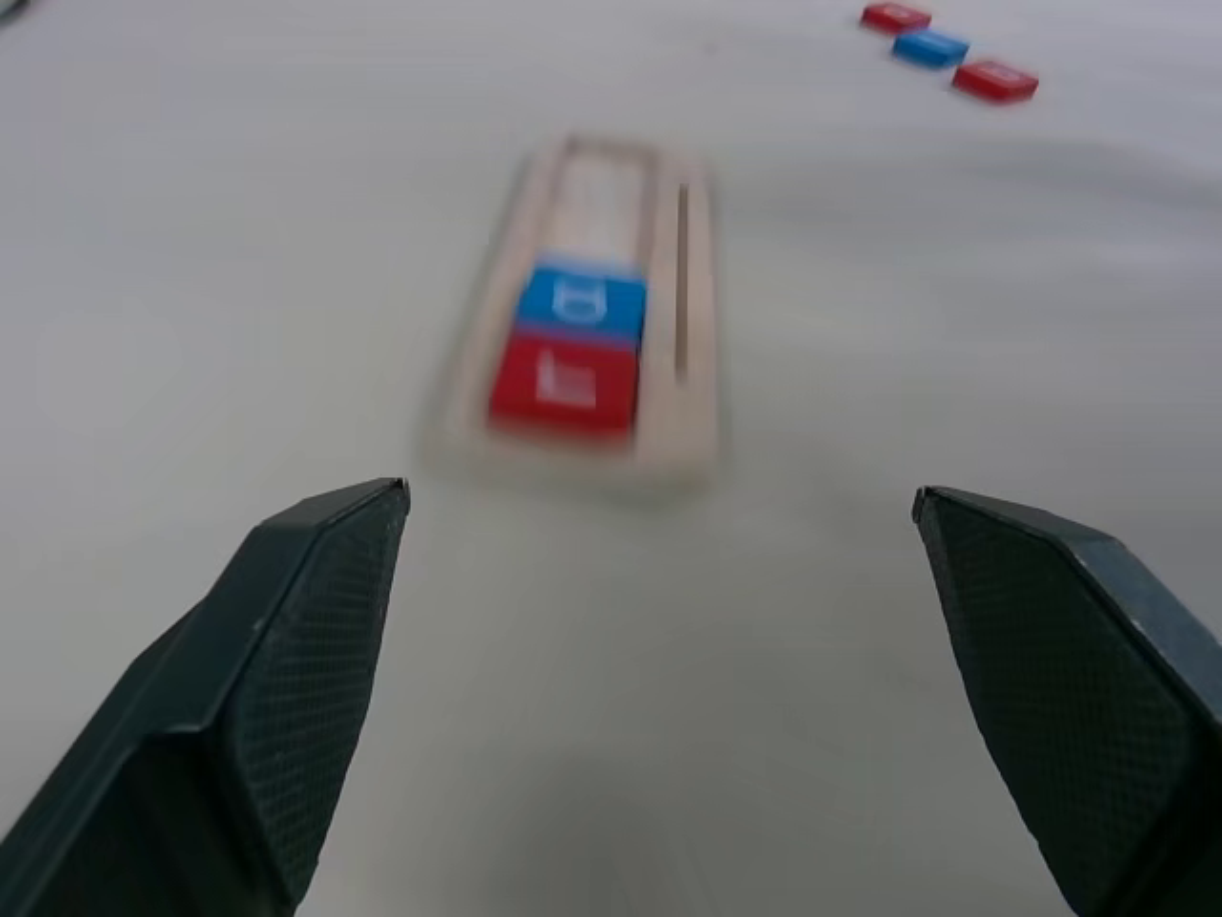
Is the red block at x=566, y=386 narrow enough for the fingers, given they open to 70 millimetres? Yes.
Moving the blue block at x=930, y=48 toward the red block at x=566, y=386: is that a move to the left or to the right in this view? left
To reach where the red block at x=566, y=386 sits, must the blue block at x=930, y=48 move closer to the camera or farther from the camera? closer
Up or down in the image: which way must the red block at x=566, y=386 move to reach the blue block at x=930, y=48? up
